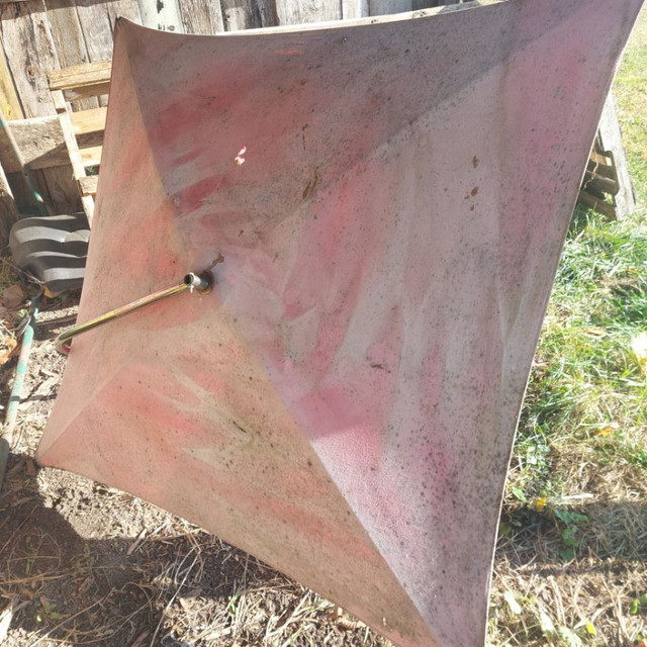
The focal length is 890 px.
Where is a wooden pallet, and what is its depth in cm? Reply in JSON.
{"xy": [82, 121], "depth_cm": 404.9}
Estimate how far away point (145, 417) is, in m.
2.591
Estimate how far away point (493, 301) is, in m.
2.222
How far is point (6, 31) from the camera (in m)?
3.916
